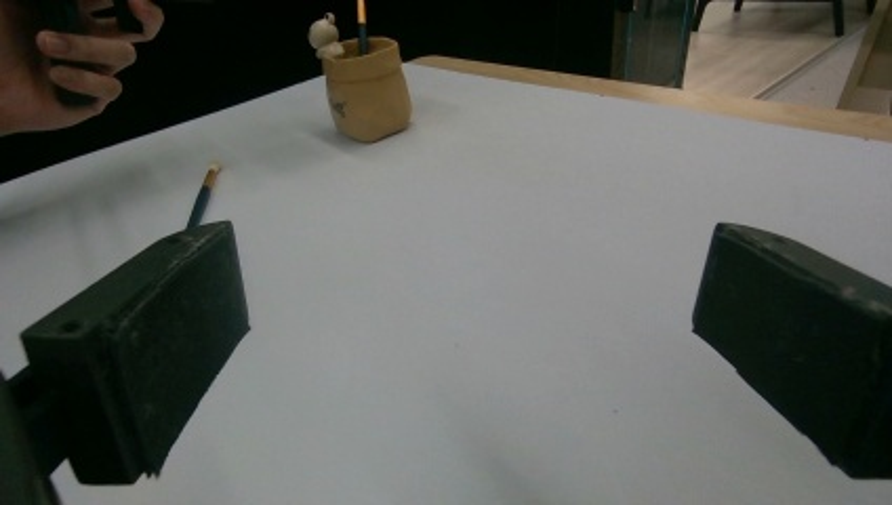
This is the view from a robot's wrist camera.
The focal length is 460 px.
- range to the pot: 16 inches
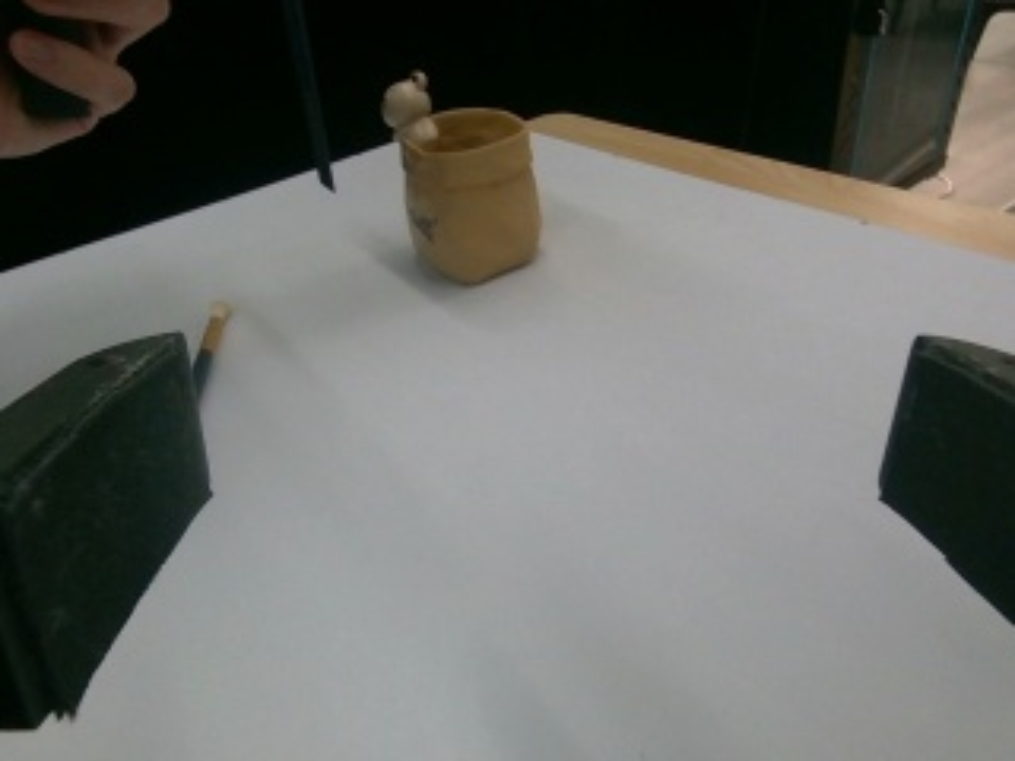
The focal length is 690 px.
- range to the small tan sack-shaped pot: 14 inches
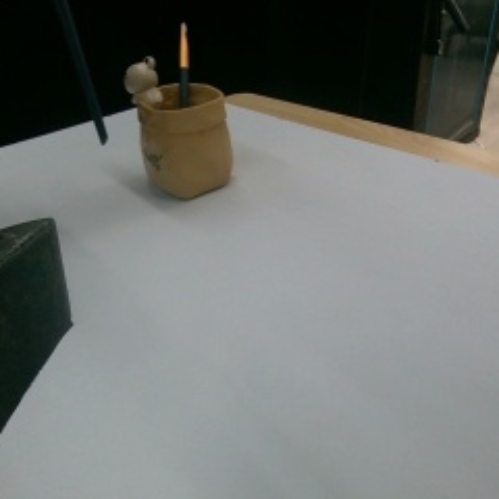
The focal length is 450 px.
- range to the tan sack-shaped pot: 14 inches
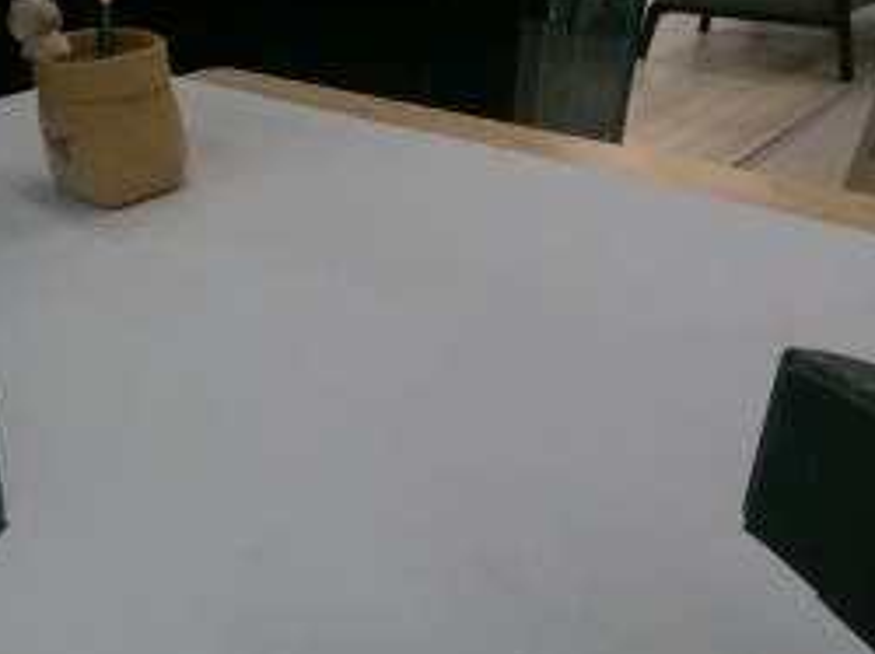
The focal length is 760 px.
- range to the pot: 15 inches
